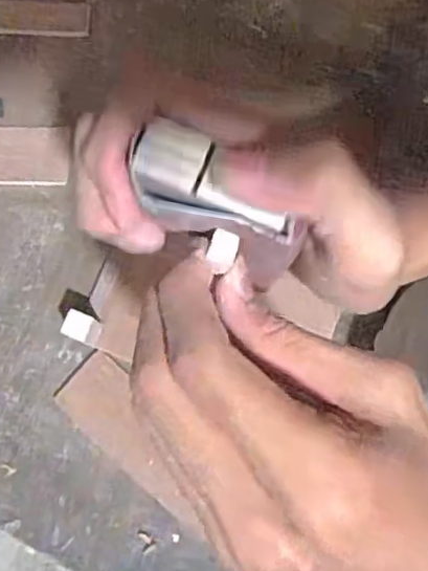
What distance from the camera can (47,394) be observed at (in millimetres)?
496

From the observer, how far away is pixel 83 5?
54.3cm

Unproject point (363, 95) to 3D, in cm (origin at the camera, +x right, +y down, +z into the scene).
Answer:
(13.2, -17.0, 55.1)

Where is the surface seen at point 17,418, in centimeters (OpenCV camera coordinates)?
(-14.7, 9.5, 49.5)

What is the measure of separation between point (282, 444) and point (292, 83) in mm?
440

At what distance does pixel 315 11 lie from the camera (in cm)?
55.6

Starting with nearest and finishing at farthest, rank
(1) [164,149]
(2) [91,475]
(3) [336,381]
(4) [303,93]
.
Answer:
(1) [164,149] < (3) [336,381] < (2) [91,475] < (4) [303,93]

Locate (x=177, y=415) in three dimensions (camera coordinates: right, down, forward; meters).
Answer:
(-0.010, 0.034, 0.183)

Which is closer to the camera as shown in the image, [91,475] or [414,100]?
[91,475]

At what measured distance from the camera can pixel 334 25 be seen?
557 millimetres

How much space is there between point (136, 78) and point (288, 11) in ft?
0.503

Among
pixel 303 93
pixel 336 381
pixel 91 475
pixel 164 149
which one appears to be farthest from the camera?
pixel 303 93

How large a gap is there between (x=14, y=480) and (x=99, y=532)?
0.238 ft

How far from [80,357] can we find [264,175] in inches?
13.96

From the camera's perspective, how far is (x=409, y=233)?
25.0cm

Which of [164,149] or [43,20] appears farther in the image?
[43,20]

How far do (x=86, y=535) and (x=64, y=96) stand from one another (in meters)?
0.342

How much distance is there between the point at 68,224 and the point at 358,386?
36.2 cm

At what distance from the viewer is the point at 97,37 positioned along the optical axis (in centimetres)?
54.0

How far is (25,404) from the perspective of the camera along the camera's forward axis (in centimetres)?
49.7

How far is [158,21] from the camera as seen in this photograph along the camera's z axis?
55.1 centimetres

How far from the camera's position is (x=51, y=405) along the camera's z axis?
0.496m
